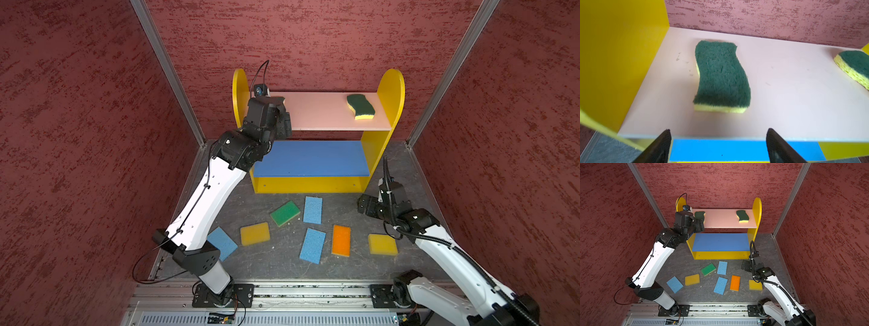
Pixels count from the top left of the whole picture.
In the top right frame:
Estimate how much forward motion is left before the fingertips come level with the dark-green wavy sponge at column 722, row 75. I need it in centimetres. approx. 7.1 centimetres
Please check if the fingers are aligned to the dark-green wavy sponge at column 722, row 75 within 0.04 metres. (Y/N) Y
